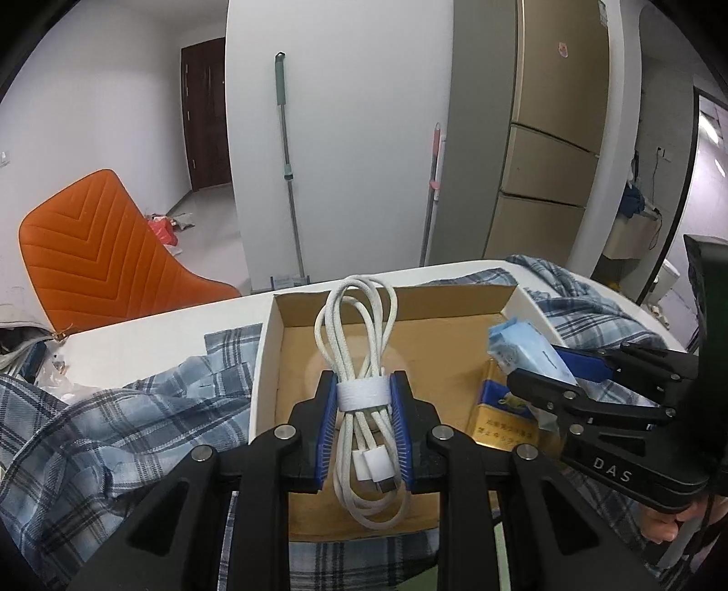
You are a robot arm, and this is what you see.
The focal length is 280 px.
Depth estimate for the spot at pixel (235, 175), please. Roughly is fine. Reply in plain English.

In camera coordinates, the spot at pixel (235, 175) has a depth of 100 cm.

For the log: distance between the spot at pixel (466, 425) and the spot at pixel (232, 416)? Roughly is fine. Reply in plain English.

In the real scene, the spot at pixel (466, 425) and the spot at pixel (232, 416) are separated by 17 cm, point to point.

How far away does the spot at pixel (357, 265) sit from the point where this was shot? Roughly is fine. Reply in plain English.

The spot at pixel (357, 265) has a depth from the camera of 144 cm.

